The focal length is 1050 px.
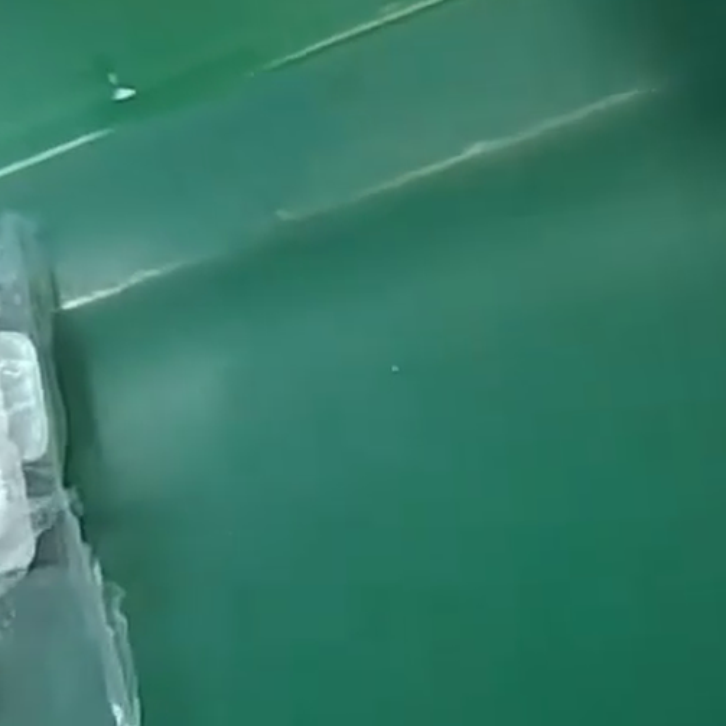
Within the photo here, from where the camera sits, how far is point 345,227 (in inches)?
14.05

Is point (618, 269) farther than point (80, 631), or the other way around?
point (618, 269)

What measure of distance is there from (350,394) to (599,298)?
98 millimetres

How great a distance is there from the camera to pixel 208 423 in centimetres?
34.6

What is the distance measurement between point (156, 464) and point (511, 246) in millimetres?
144

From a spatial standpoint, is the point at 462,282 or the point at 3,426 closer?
the point at 3,426

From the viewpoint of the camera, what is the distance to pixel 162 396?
344mm

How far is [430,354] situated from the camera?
1.202ft

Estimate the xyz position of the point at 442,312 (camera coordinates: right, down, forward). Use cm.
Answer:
(2.8, -1.8, 36.8)

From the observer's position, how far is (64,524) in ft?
1.094

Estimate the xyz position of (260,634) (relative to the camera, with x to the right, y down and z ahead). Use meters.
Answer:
(-0.033, 0.088, 0.344)

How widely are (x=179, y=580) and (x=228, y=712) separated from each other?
0.148 feet

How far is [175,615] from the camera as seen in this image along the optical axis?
341mm

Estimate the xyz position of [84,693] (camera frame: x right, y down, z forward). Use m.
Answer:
(-0.088, 0.105, 0.342)

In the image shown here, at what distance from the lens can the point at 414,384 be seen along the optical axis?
1.197 feet

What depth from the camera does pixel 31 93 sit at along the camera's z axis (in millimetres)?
405

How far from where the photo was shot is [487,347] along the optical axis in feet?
1.218

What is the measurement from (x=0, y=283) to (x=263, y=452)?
98 mm

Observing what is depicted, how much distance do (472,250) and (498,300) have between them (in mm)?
20

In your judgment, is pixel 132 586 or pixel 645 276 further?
pixel 645 276

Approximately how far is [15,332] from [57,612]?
0.294 ft
